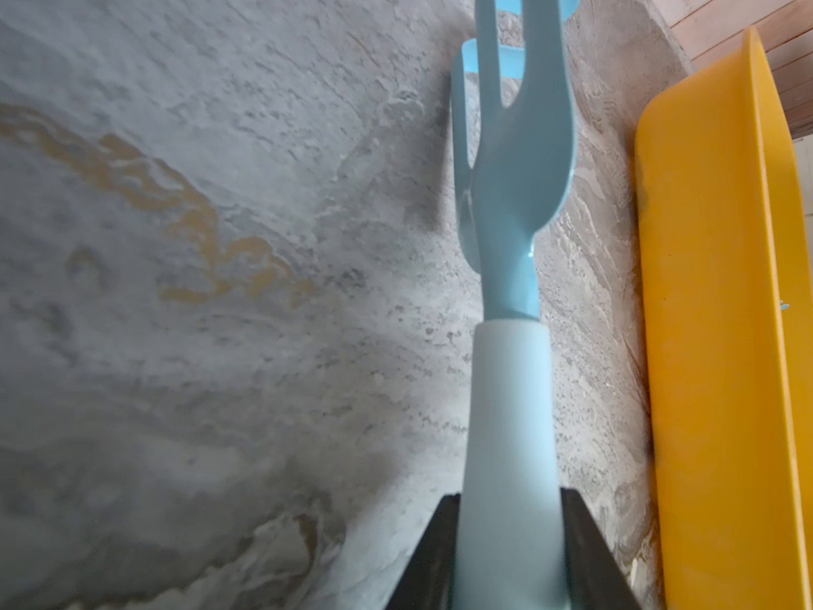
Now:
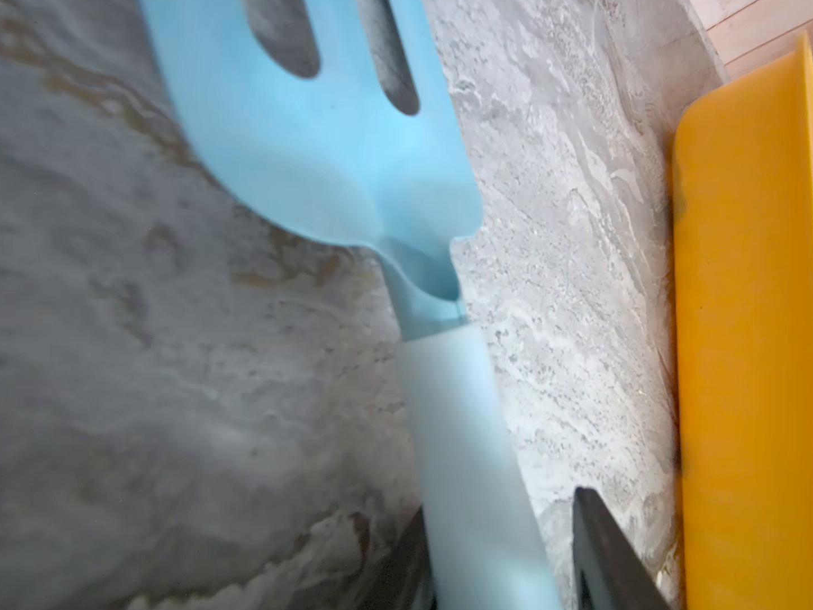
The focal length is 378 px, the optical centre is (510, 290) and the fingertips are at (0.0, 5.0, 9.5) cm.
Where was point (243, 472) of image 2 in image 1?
[179, 480]
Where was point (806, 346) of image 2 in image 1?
[761, 331]
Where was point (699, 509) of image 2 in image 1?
[673, 496]
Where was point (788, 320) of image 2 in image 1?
[744, 307]
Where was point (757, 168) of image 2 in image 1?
[711, 161]
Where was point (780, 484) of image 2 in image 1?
[742, 467]
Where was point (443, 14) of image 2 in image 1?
[379, 27]
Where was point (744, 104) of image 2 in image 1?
[697, 100]
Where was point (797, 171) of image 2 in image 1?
[748, 162]
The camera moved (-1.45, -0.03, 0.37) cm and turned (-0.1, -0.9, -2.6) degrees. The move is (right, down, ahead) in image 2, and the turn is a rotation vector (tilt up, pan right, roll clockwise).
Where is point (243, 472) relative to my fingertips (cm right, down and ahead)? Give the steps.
Match in image 1: (179, 480)
Lens distortion: small
Without the rotation = (179, 480) rotated by (0.1, 0.9, 2.6) degrees = (182, 462)
Shift in x = 182 − 243 = -61 px
Pixels from centre = 182 − 510 = -328 px
Depth = (focal length × move right − pixels from centre × move ahead) ÷ shift = (378 × (-1.45) − (-328) × 0.37) ÷ (-61) = (-548.1 − (-121.36)) ÷ (-61) = -426.74 ÷ (-61) = 7.0 cm
Right of the camera ≈ -5.0 cm
Down from the camera ≈ 3.1 cm
Offset = (right, down, depth) − fingertips = (-5.0, 3.1, 7.0) − (0.0, 5.0, 9.5) = (-5.0, -1.9, -2.5) cm
Between the fingers? no
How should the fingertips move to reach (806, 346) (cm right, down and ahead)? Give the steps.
Match in image 1: (761, 331)
Lens distortion: small
Without the rotation = (761, 331) rotated by (0.1, 0.9, 2.6) degrees = (767, 342)
Shift in x = 767 − 806 = -39 px
Pixels from centre = 767 − 510 = 257 px
Depth = (focal length × move right − pixels from centre × move ahead) ÷ shift = (378 × (-1.45) − 257 × 0.37) ÷ (-39) = (-548.1 − 95.09) ÷ (-39) = -643.19 ÷ (-39) = 16.5 cm
Right of the camera ≈ 13.0 cm
Down from the camera ≈ 2.2 cm
Offset = (right, down, depth) − fingertips = (13.0, 2.2, 16.5) − (0.0, 5.0, 9.5) = (13.0, -2.8, 7.0) cm
Between the fingers? no
